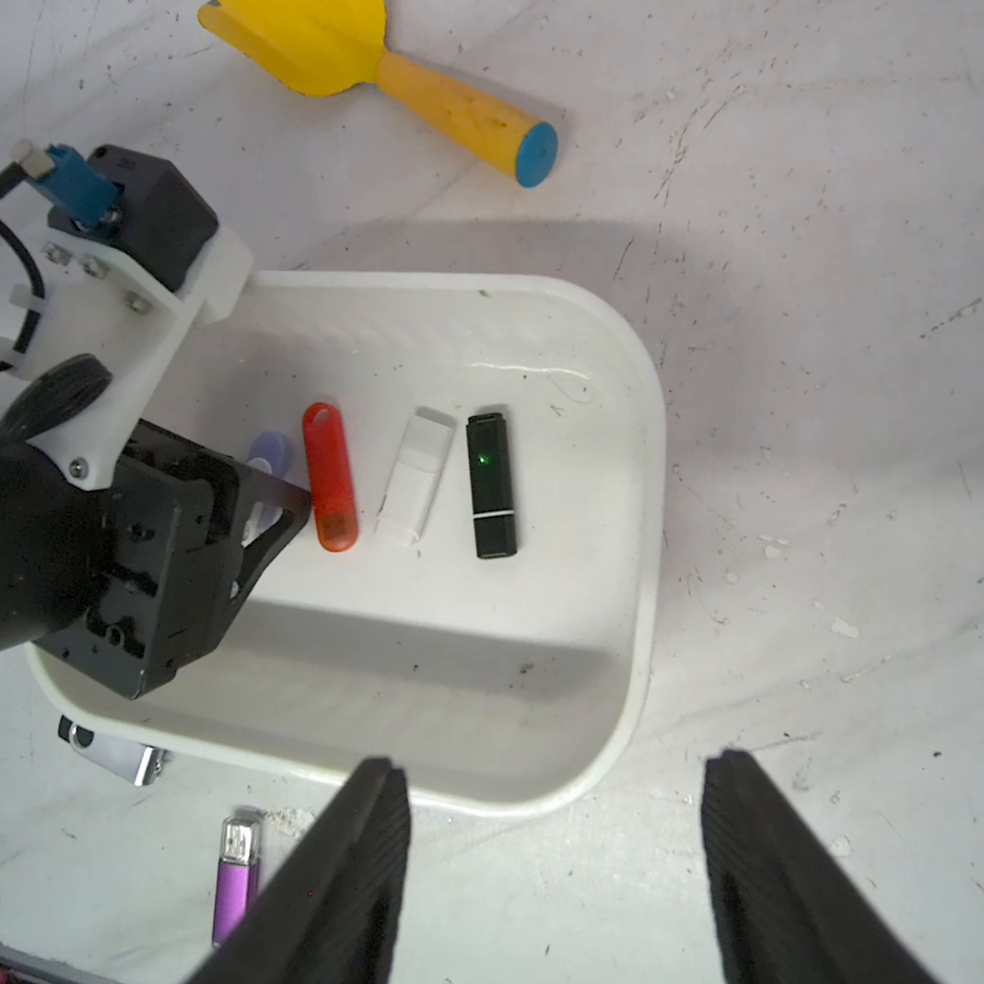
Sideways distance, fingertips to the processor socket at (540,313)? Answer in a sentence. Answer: The camera can't see the processor socket from here.
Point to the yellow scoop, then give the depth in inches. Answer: (363,46), 12.1in
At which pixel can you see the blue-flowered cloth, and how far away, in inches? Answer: I can't spot any blue-flowered cloth.
